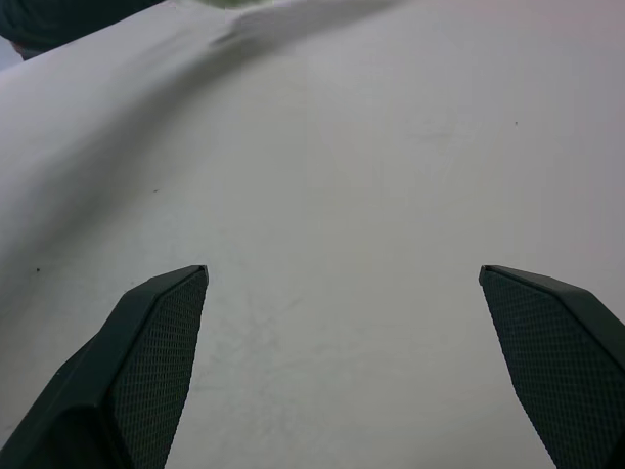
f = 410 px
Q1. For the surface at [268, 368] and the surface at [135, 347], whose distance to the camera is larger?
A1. The surface at [268, 368] is farther.

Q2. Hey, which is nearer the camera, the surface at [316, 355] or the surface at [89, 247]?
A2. Closer: the surface at [316, 355]

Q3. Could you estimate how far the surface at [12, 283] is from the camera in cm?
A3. Maybe 23.3 cm.

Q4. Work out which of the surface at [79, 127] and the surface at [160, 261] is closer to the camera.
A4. The surface at [160, 261], it seems.

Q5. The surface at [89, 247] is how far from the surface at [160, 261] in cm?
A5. The distance is about 5.6 cm.

